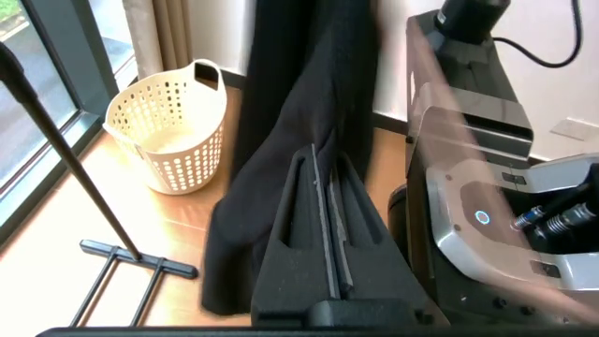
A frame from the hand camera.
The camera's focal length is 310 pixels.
Query: How far is the spot at pixel (89,282) to the spot at pixel (62,179), in cm? Roughly is fine. Leave out the unit.
Result: 45
Query: At what distance from the camera does the spot at pixel (197,180) appear, in cm? Roughly is fine. Leave out the unit.
Result: 117
Query: Of the two, the spot at pixel (173,285) and the spot at pixel (518,261), which one is farther back?
Result: spot at pixel (173,285)
Query: Out of the spot at pixel (62,179) and the spot at pixel (89,282), which one is the farther away?
Result: spot at pixel (62,179)
Query: Depth to the spot at pixel (138,108), please. Use cm. Roughly is fine. Leave out the unit.
Result: 116
Query: Taking depth into account, what's the distance between the spot at pixel (148,275) and the spot at pixel (138,108), in cm? Roughly is fine. Leave out the unit.
Result: 62
Query: What's the camera depth reading for the spot at pixel (148,275), in cm? Roughly is fine. Leave out the unit.
Result: 103
Query: In the actual world, the spot at pixel (173,285) is how far from the spot at pixel (197,180), in cm? Roughly is fine. Leave out the unit.
Result: 38
